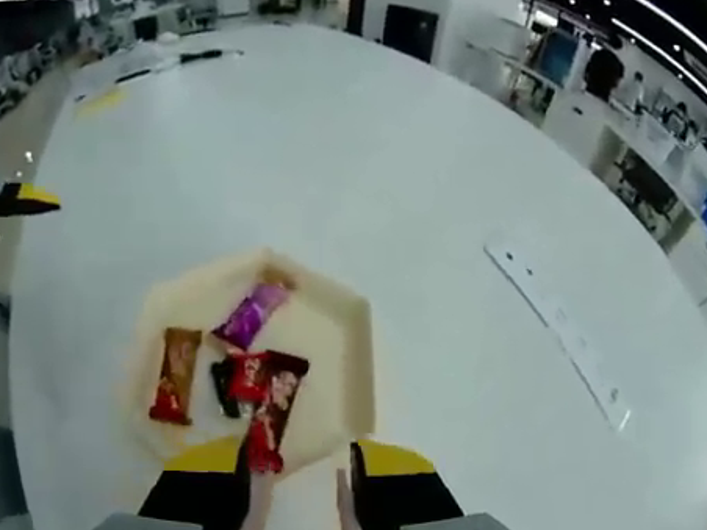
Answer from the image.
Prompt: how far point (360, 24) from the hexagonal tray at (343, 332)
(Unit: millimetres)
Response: 3492 mm.

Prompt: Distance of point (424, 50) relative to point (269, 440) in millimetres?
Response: 2874 mm.

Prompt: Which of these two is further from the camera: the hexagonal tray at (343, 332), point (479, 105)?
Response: Point (479, 105).

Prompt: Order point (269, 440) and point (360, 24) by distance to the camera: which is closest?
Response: Point (269, 440).

